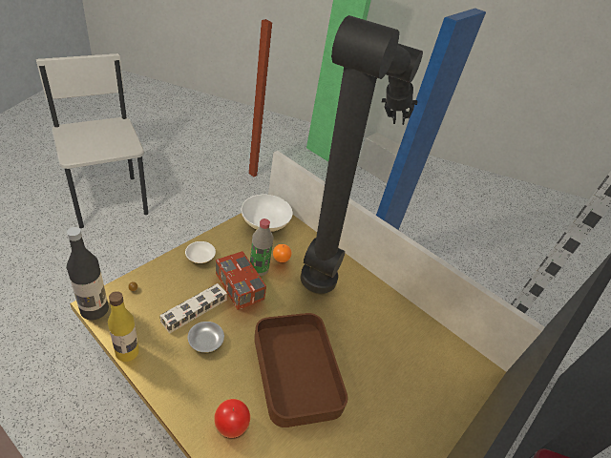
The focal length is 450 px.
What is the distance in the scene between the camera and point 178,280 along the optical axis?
136.0cm

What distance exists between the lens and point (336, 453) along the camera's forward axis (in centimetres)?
106.2

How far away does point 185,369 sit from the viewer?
1.151 meters

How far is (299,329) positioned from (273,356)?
117 mm

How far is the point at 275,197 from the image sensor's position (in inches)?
64.81

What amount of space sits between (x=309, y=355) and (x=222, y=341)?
241mm

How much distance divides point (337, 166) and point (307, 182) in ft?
1.605

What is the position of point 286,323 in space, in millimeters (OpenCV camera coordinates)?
(-54, 272, 1290)

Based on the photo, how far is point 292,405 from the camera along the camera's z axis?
3.694ft

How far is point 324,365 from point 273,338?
0.158 m

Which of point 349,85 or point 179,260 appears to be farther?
point 179,260

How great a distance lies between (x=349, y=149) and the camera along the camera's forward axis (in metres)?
1.009

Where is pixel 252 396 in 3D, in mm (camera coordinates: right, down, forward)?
(-134, 422, 1130)

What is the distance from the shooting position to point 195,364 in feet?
3.824

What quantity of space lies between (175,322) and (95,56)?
6.087 feet

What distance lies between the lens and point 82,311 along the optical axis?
3.905ft

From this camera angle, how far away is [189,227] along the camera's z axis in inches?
108.09

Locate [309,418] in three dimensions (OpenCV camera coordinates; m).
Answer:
(0.009, 0.453, 1.081)

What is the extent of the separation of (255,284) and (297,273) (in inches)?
7.50
